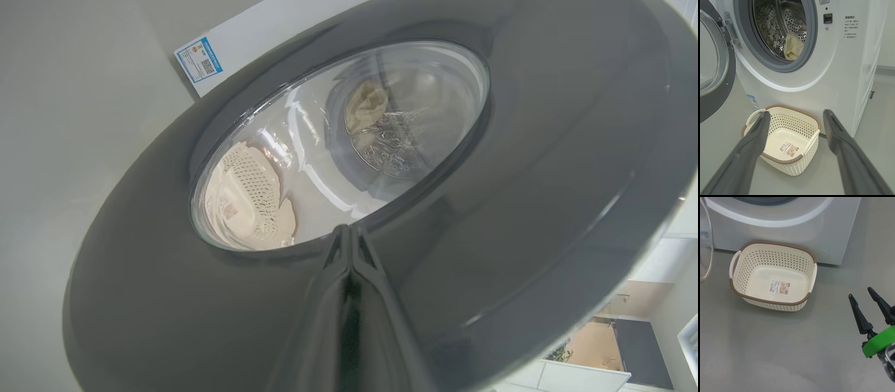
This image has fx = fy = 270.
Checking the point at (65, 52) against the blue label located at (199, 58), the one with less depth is the point at (65, 52).
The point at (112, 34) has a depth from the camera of 48.3cm.
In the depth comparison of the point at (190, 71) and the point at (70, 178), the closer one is the point at (70, 178).
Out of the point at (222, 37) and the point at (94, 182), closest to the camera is the point at (94, 182).
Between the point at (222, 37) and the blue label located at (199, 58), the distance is 10.2cm.
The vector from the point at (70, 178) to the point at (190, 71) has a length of 33.5cm.
